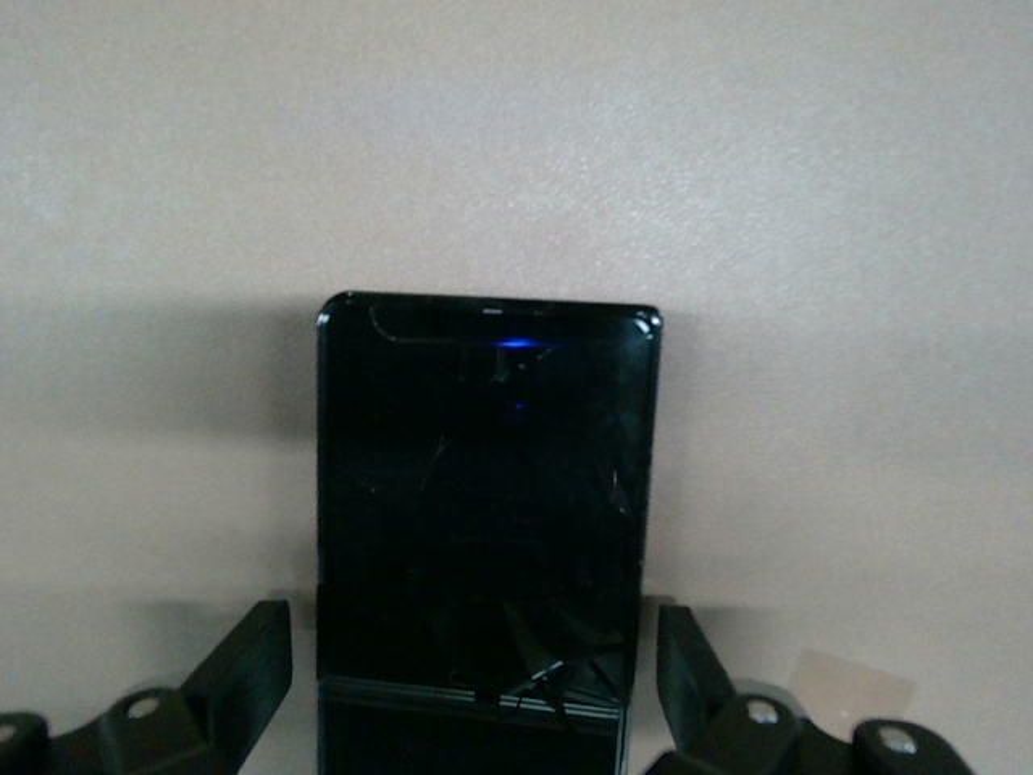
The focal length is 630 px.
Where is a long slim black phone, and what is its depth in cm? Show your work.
Position in the image: (485, 469)
Opposite edges: (318, 533), (644, 533)
Span in pixels = 644 - 318 = 326 px
Actual span ~ 6.8 cm
Depth = focal length * actual span / span in pixels = 630 * 6.8 / 326 = 13.1 cm
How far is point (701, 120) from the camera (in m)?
0.130
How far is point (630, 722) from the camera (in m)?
0.136
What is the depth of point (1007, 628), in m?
0.147
